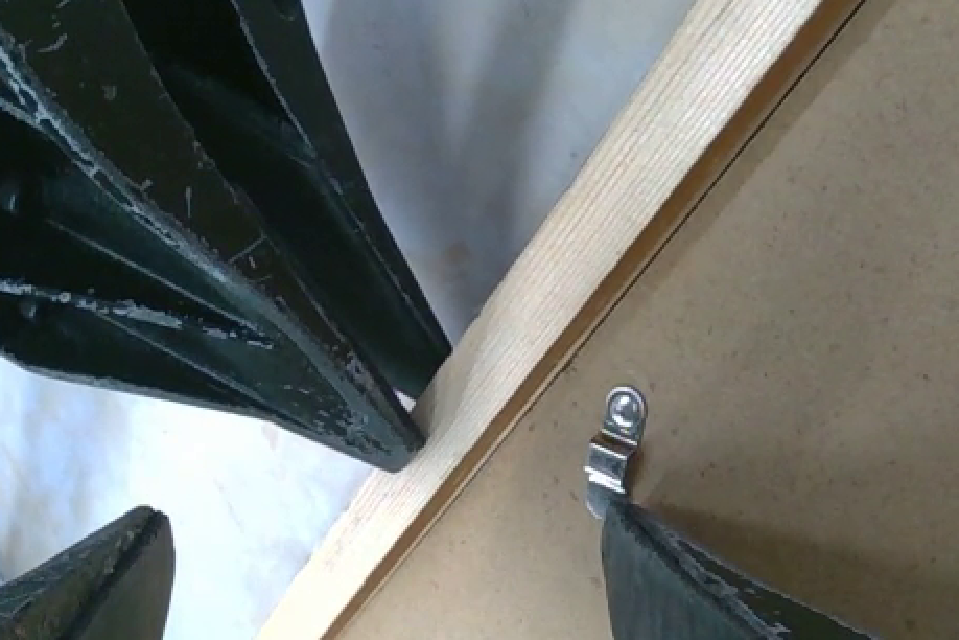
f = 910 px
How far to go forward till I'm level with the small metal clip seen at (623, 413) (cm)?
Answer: 1.3
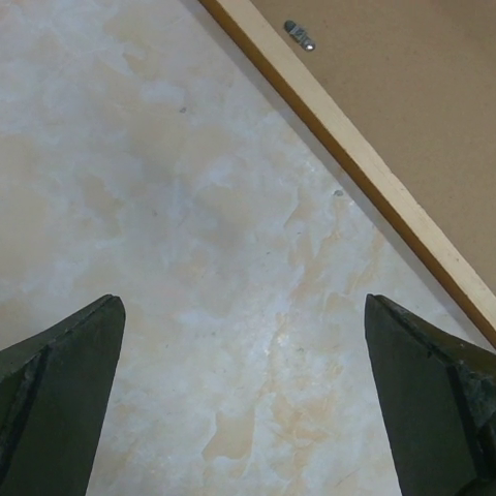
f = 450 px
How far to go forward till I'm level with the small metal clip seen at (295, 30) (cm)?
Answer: 19.4
